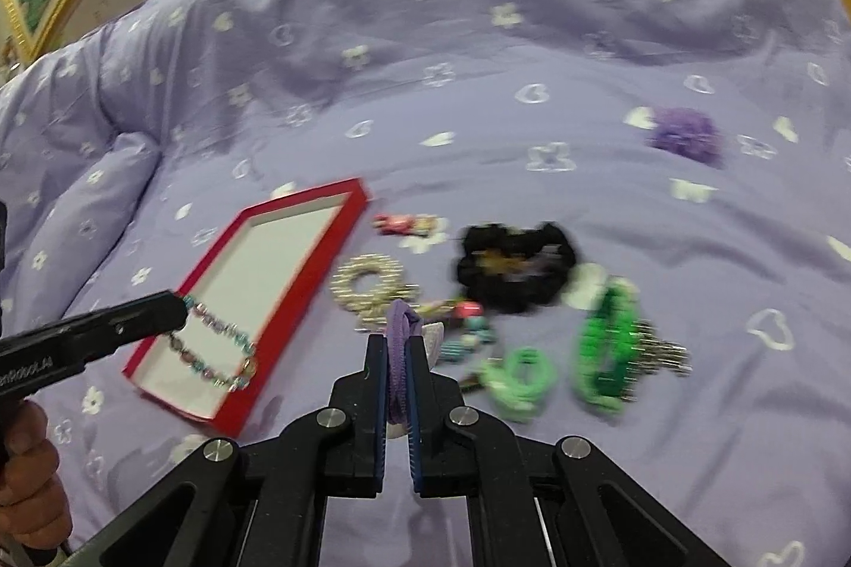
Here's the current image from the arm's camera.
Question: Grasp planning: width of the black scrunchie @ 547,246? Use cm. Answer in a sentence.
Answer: A gripper closing on the black scrunchie @ 547,246 needs an opening of about 5.5 cm.

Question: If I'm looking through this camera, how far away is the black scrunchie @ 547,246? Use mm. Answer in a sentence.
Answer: The black scrunchie @ 547,246 lies at roughly 230 mm from the camera.

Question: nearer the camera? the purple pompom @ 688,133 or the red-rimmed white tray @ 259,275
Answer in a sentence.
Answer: Of the purple pompom @ 688,133 and the red-rimmed white tray @ 259,275, the one in front from the camera's view is the purple pompom.

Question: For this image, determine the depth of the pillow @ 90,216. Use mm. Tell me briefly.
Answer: The depth of the pillow @ 90,216 is 606 mm.

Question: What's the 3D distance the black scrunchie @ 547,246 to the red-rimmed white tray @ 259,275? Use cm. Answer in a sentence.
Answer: As the crow flies, the black scrunchie @ 547,246 to the red-rimmed white tray @ 259,275 is 29.8 cm.

